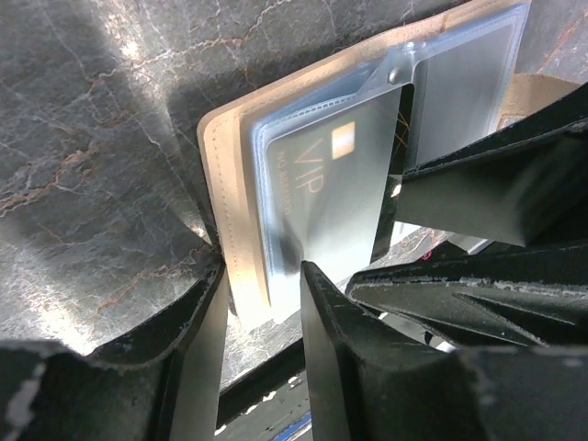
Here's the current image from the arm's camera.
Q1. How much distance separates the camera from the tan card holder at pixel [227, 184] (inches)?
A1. 5 in.

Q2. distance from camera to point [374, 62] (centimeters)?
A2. 13 cm.

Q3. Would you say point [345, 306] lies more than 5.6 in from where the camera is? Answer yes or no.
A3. No.

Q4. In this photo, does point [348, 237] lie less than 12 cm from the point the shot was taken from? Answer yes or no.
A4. No.

